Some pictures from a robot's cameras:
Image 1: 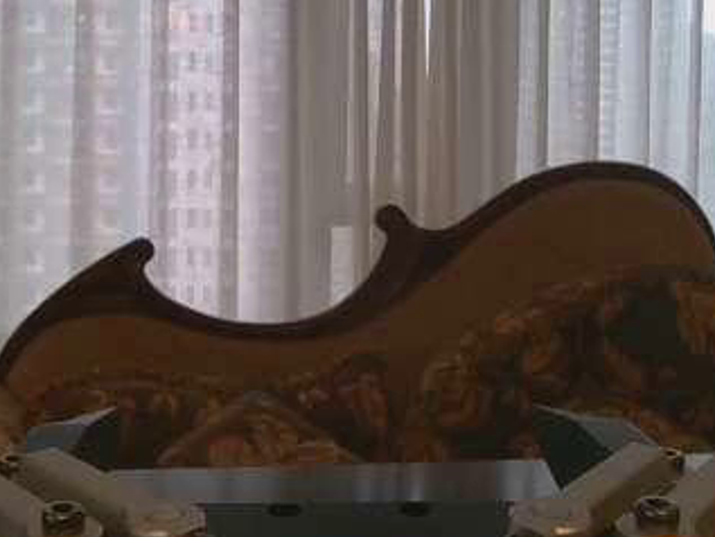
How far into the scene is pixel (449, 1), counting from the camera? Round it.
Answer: Roughly 2.6 m.
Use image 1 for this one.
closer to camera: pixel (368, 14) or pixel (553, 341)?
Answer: Pixel (553, 341).
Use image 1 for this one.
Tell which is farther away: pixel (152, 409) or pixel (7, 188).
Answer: Pixel (7, 188).
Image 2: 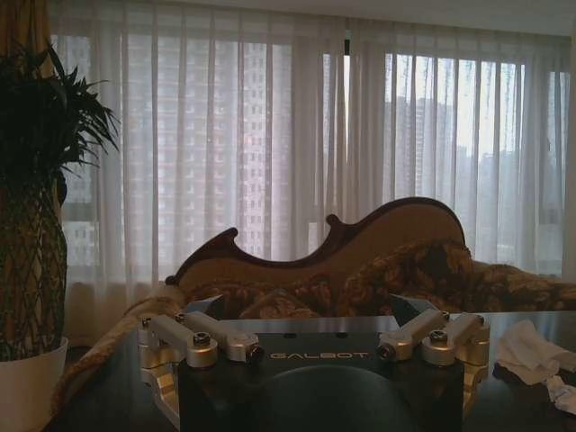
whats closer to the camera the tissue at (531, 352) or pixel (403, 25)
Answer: The tissue at (531, 352).
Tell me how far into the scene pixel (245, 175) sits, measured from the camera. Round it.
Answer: Roughly 2.5 m.
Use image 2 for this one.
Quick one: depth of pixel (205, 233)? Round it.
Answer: Roughly 2.4 m.
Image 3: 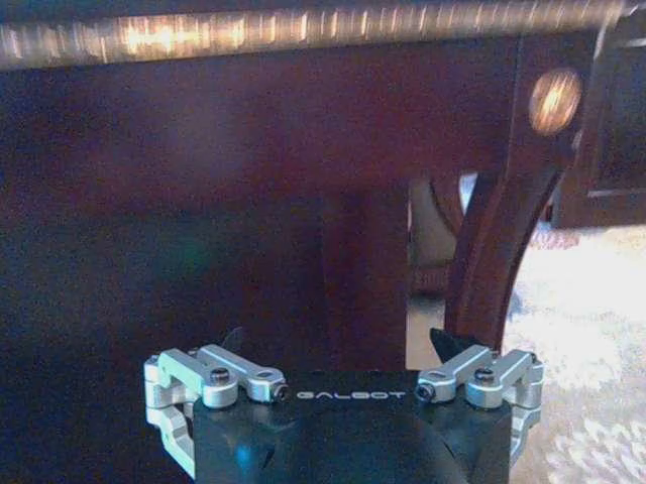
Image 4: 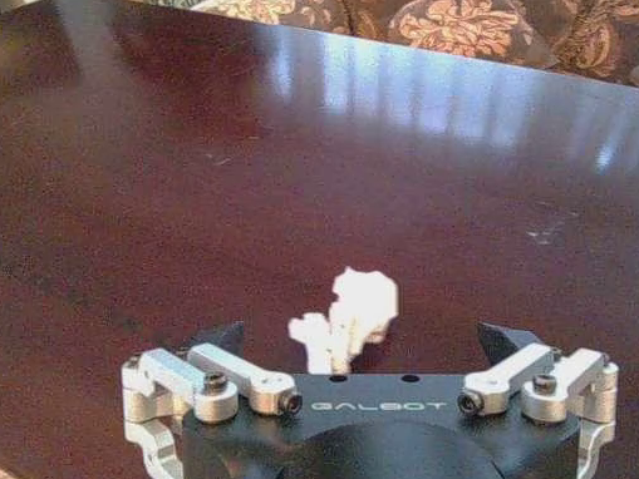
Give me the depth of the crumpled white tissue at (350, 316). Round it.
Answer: Roughly 0.2 m.
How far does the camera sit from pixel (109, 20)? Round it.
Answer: Roughly 0.6 m.
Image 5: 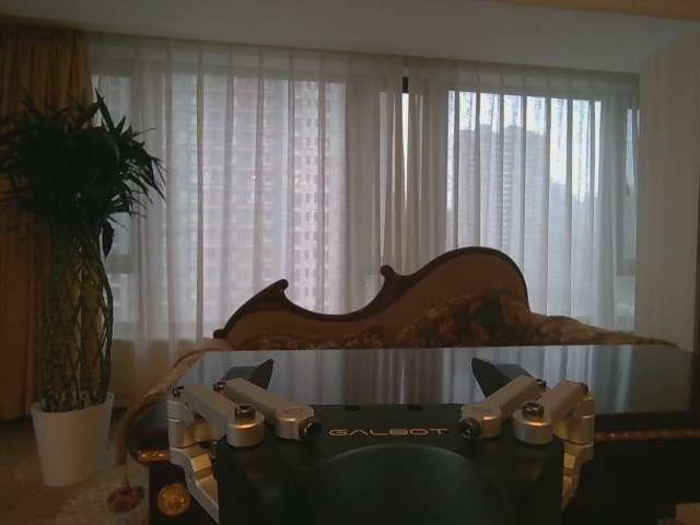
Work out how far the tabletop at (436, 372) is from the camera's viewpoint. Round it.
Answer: Roughly 0.8 m.
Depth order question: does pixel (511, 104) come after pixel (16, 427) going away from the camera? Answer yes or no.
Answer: Yes.
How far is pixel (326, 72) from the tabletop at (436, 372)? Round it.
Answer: Roughly 2.5 m.
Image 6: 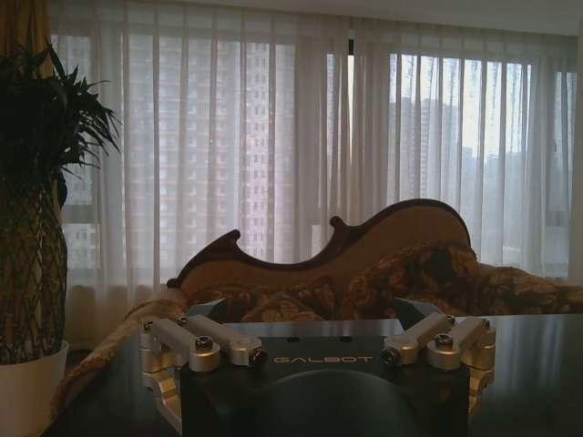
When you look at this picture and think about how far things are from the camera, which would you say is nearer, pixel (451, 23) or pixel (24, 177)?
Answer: Pixel (24, 177).
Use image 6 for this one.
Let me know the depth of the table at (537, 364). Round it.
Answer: Roughly 0.5 m.
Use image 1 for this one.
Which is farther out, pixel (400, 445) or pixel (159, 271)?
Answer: Pixel (159, 271).
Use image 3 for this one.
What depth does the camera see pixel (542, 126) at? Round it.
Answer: Roughly 0.3 m.
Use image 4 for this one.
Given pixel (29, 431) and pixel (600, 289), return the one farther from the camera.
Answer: Pixel (600, 289).
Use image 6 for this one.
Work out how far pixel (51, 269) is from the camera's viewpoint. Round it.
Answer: Roughly 1.6 m.
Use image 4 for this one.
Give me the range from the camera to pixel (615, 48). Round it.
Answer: Roughly 1.2 m.
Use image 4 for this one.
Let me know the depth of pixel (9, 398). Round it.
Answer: Roughly 0.2 m.
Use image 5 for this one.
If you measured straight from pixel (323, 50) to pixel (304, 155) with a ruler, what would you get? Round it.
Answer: Roughly 0.7 m.
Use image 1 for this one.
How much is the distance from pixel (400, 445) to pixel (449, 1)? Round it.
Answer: Roughly 1.4 m.
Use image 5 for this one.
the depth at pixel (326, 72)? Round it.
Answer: Roughly 2.8 m.
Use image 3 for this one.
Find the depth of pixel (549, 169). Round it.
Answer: Roughly 0.4 m.
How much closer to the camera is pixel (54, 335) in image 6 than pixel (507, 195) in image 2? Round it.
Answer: 1.1 m.
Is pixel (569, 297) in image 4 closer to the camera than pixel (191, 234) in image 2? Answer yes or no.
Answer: Yes.
